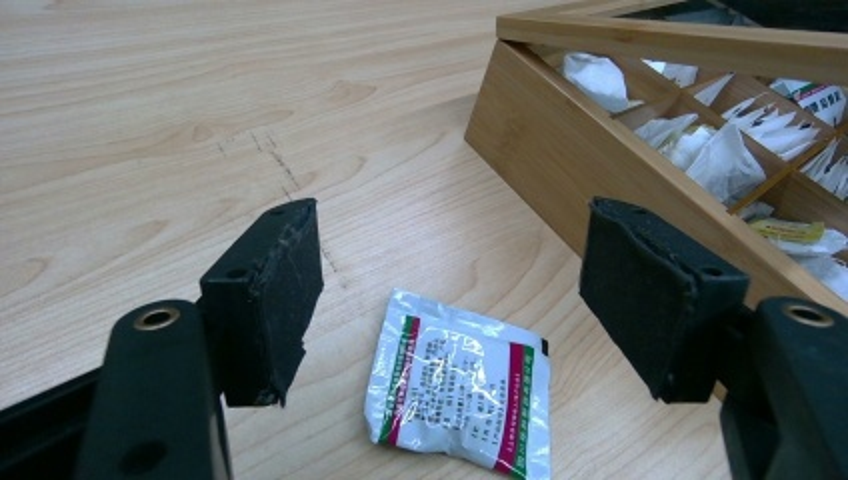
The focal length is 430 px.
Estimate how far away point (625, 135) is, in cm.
20.8
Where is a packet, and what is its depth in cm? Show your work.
Position in the image: (461, 373)
Endpoints: (375, 363), (546, 405)
Apparent size = √((546 - 375)² + (405 - 363)²) = 176 px
Real size ≈ 7.8 cm
Depth = focal length × real size / apparent size = 430 × 7.8 / 176 = 19.1 cm
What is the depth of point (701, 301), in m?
0.071
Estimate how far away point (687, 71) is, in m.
0.283
